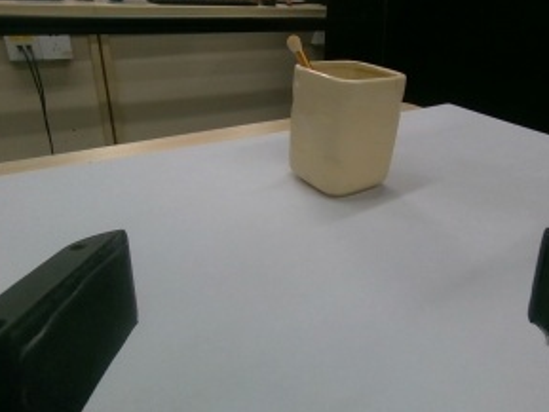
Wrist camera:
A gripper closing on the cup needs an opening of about 3.9 inches.
